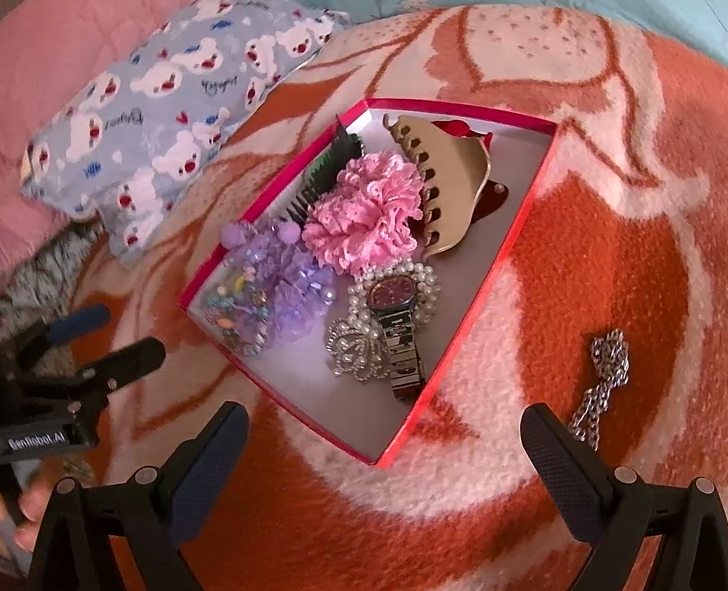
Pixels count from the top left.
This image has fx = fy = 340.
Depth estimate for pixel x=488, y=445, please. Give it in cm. 15.4
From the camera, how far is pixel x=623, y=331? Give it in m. 0.161
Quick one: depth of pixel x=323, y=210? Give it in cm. 21.6
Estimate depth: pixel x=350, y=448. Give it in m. 0.157
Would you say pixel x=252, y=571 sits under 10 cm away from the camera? no
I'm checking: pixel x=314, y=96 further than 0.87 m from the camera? no
